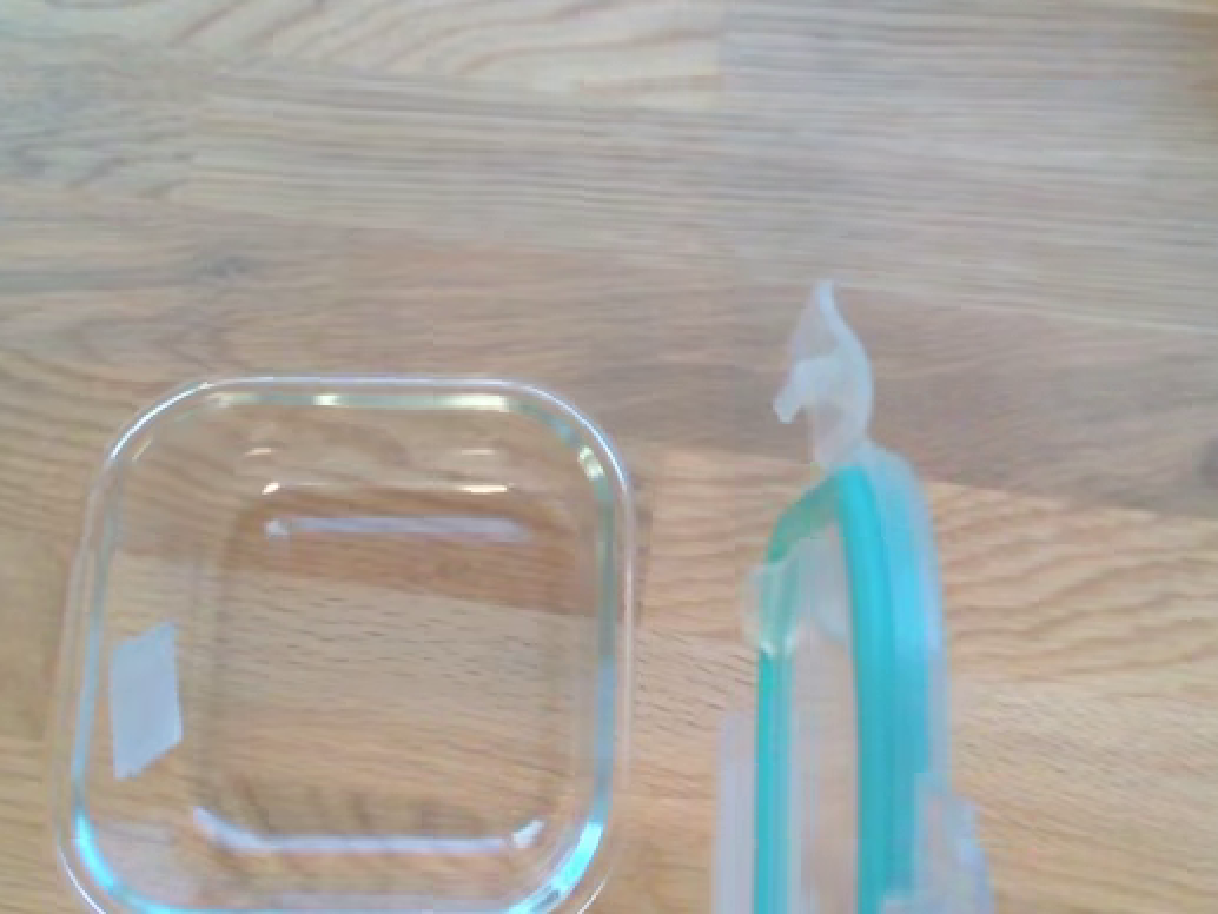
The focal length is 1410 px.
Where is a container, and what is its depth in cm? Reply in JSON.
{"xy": [352, 644], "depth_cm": 37.3}
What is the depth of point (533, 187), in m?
0.41
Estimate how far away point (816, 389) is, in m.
0.39
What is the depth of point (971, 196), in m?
0.41
